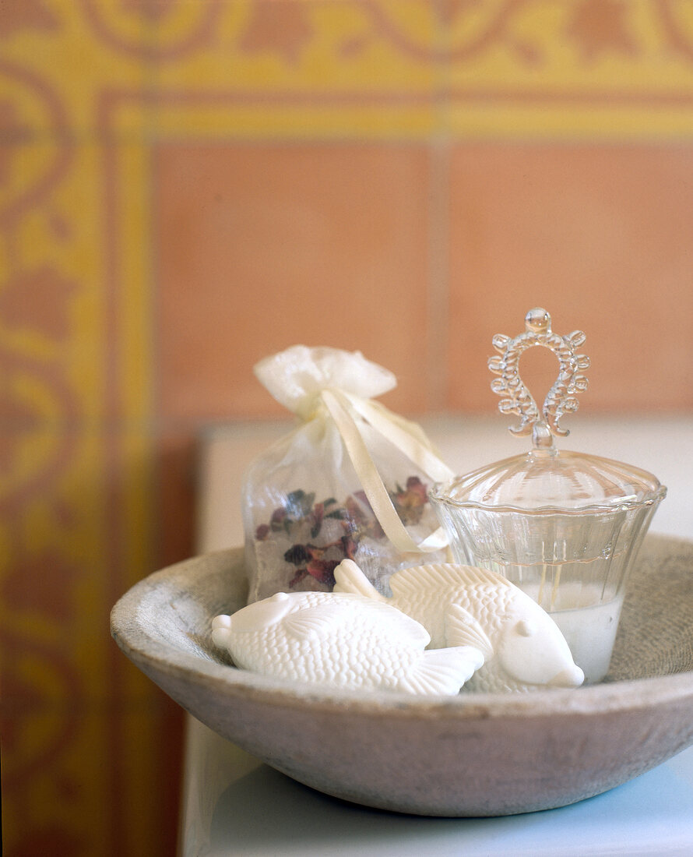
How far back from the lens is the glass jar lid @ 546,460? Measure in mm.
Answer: Roughly 477 mm.
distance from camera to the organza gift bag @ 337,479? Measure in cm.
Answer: The organza gift bag @ 337,479 sits about 52.2 cm away.
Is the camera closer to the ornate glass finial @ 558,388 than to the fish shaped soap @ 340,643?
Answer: No
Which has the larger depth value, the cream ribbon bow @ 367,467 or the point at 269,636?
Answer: Probably the cream ribbon bow @ 367,467.
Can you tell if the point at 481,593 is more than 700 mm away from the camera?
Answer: No
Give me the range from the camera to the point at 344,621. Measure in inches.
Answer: 16.1 in or so.
